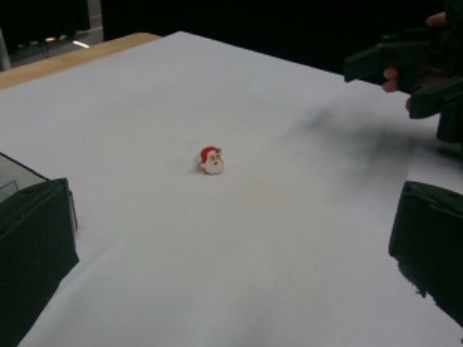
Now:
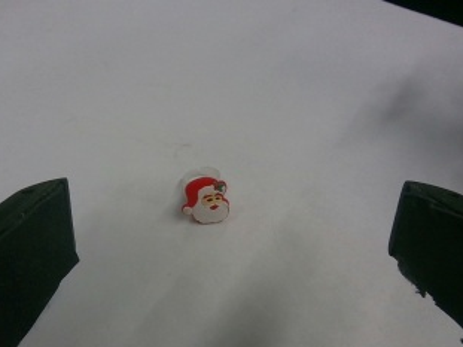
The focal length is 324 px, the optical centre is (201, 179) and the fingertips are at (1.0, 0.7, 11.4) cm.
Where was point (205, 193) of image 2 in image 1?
[210, 155]
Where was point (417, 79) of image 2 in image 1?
[330, 108]
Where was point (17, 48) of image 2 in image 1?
[86, 99]
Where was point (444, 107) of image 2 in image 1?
[345, 122]
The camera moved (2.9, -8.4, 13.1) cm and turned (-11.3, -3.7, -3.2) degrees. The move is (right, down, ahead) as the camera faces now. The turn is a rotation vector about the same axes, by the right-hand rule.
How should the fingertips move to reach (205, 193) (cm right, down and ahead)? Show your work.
Match in image 1: (210, 155)
Lens distortion: small
With the camera's turn undone = (210, 155) rotated by (11.3, 3.7, 3.2) degrees = (235, 90)
Disparity in y = 90 − 193 = -103 px
Pixels from centre = 90 − 179 = -89 px
Depth = (focal length × move down − pixels from centre × move ahead) ÷ disparity = (324 × (-8.4) − (-89) × 13.1) ÷ (-103) = (-2721.6 − (-1165.9)) ÷ (-103) = -1555.7 ÷ (-103) = 15.1 cm
Right of the camera = (x − centre x) × depth ÷ focal length = (205 − 201) × 15.1 ÷ 324 = 0.2 cm
Down from the camera = (y − centre y) × depth ÷ focal length = (193 − 179) × 15.1 ÷ 324 = 0.7 cm
Offset = (right, down, depth) − fingertips = (0.2, 0.7, 15.1) − (1.0, 0.7, 11.4) = (-0.8, 0.0, 3.7) cm
Between the fingers? no
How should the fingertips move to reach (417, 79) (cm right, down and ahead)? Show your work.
Match in image 1: (330, 108)
Lens distortion: small
With the camera's turn undone = (330, 108) rotated by (11.3, 3.7, 3.2) degrees = (370, 43)
Disparity in x = 370 − 417 = -47 px
Pixels from centre = 370 − 201 = 169 px
Depth = (focal length × move right − pixels from centre × move ahead) ÷ disparity = (324 × 2.9 − 169 × 13.1) ÷ (-47) = (939.6 − 2213.9) ÷ (-47) = -1274.3 ÷ (-47) = 27.1 cm
Right of the camera ≈ 18.3 cm
Down from the camera ≈ -8.4 cm
Offset = (right, down, depth) − fingertips = (18.3, -8.4, 27.1) − (1.0, 0.7, 11.4) = (17.3, -9.1, 15.7) cm
Between the fingers? no
